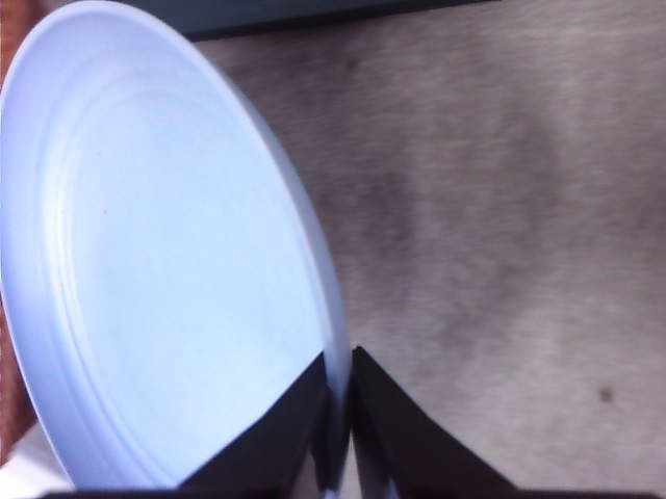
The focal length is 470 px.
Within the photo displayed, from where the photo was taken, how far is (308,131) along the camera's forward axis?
225mm

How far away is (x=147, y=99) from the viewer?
0.502 ft

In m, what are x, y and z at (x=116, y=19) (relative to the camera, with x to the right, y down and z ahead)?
(-0.065, -0.066, 0.135)

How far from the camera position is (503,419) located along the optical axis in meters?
0.18

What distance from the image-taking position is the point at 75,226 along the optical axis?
208 mm

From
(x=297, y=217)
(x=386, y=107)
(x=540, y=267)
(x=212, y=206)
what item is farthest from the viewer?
(x=386, y=107)

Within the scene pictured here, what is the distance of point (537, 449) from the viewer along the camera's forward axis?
17.6 cm

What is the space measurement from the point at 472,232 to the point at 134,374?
6.13 inches

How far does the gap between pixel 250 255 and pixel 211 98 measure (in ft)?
0.15

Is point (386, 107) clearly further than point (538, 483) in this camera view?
Yes

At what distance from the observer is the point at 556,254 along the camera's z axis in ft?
0.57

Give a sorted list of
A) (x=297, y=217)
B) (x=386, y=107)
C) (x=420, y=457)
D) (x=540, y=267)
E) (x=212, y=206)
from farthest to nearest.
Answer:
1. (x=386, y=107)
2. (x=540, y=267)
3. (x=212, y=206)
4. (x=297, y=217)
5. (x=420, y=457)

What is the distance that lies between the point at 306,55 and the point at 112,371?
17.1cm

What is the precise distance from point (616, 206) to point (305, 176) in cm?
13.0

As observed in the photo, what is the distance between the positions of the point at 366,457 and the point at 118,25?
135 millimetres

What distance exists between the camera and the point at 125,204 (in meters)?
0.18

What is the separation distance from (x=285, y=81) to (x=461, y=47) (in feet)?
0.28

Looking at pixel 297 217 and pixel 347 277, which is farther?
pixel 347 277

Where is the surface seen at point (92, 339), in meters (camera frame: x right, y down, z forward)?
(-0.115, 0.042, 0.218)

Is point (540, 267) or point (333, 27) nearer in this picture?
point (540, 267)

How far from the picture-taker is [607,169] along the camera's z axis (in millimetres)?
164

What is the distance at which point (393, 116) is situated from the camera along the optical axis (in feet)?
0.67

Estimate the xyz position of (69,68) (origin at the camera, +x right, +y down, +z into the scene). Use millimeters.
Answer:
(-93, -62, 162)
